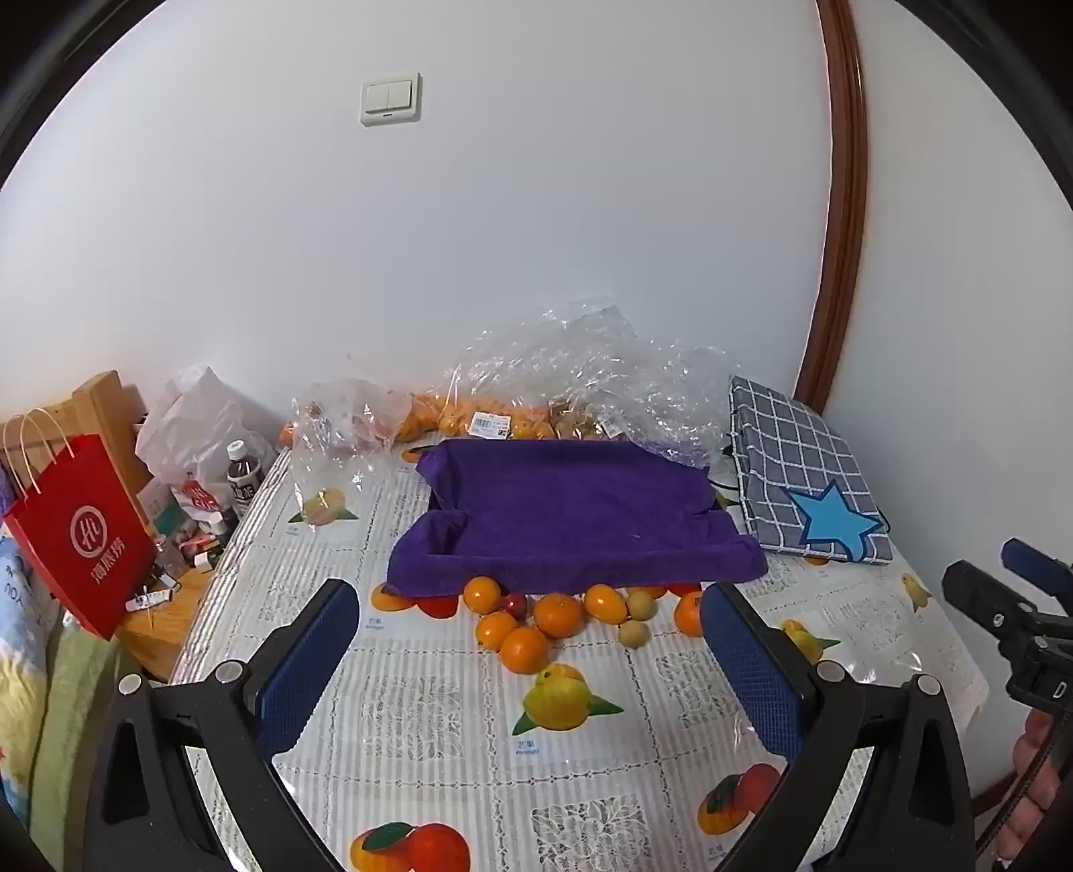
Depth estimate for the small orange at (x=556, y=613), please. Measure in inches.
Around 13.1 in.
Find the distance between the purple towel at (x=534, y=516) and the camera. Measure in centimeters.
47.0 cm from the camera.
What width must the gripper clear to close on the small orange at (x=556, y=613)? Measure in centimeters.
Around 4.4 cm across.
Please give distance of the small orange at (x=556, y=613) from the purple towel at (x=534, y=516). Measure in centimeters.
15.4 cm
